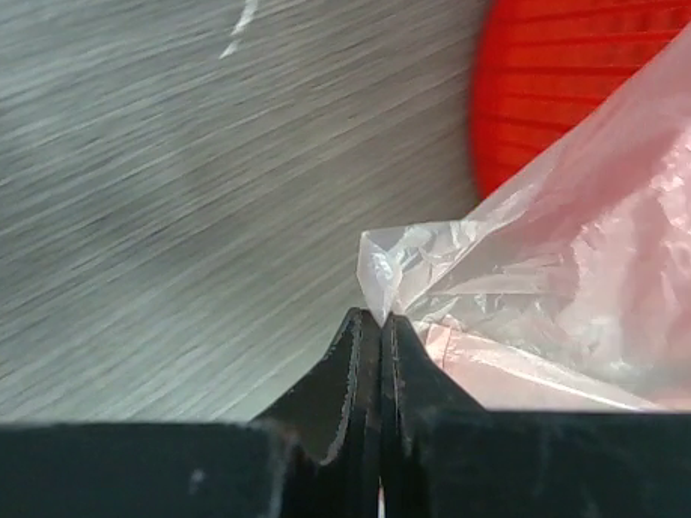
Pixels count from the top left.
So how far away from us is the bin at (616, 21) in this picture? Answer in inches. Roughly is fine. ~7 in
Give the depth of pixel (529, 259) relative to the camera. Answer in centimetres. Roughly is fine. ~18 cm
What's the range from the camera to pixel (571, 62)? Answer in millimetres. ~200 mm
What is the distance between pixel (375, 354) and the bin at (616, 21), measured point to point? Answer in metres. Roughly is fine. ~0.15 m
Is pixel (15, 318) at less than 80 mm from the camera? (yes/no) no
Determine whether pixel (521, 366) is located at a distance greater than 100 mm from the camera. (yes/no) yes
